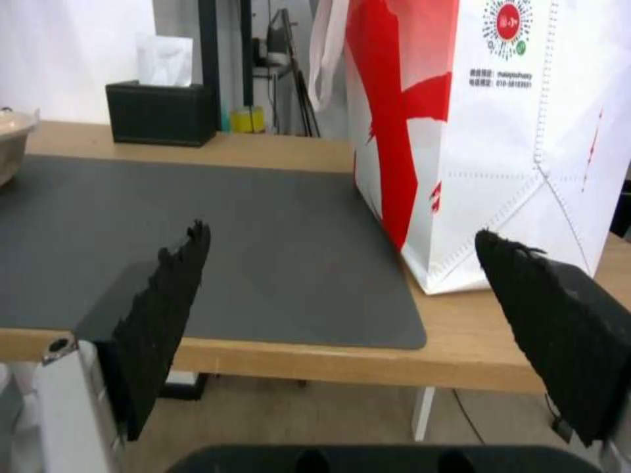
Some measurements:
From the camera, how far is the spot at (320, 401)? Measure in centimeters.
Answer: About 127.8cm from the camera.
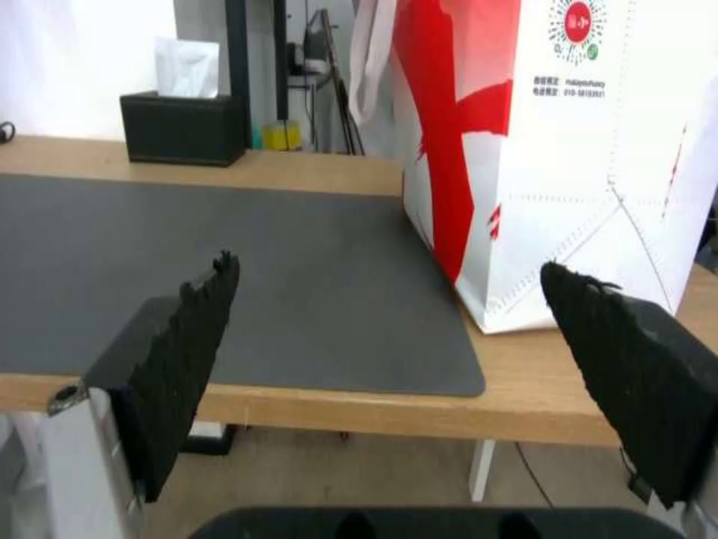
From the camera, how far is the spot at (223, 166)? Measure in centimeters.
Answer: About 71.3cm from the camera.
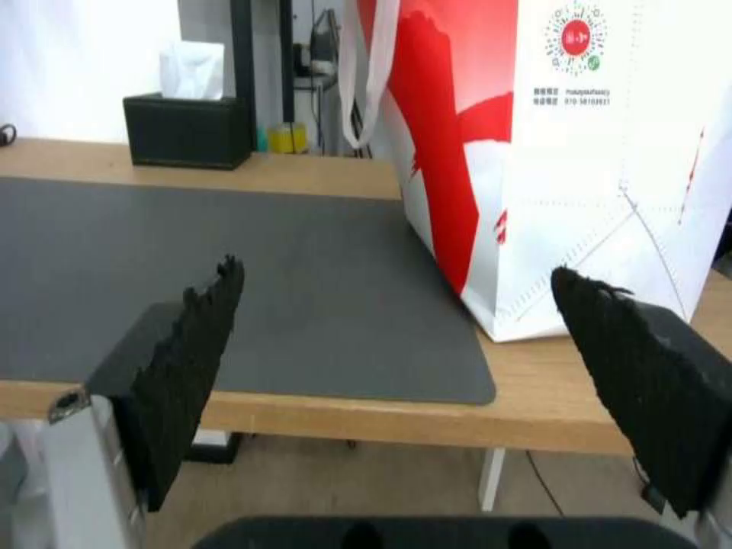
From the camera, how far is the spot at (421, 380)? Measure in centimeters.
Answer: About 29.6cm from the camera.
